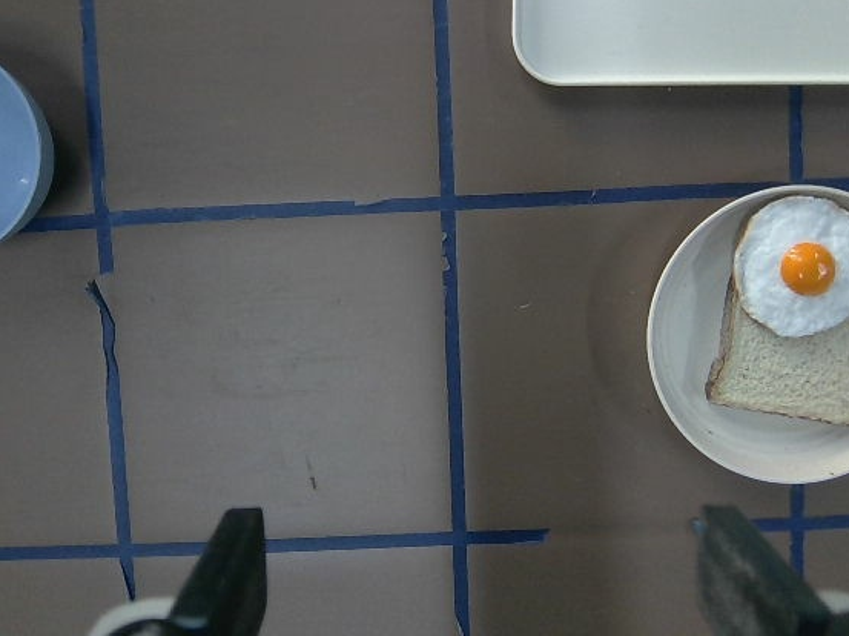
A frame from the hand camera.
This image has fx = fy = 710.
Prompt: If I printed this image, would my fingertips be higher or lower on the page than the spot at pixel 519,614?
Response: higher

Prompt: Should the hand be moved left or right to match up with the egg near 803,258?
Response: right

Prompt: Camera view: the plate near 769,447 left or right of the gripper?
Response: right

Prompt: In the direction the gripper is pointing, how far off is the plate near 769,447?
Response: 321 mm

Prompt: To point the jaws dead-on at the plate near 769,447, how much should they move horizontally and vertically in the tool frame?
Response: right: 229 mm / down: 100 mm

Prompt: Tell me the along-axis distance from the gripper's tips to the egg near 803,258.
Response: 302 mm

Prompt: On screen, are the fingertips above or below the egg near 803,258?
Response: below

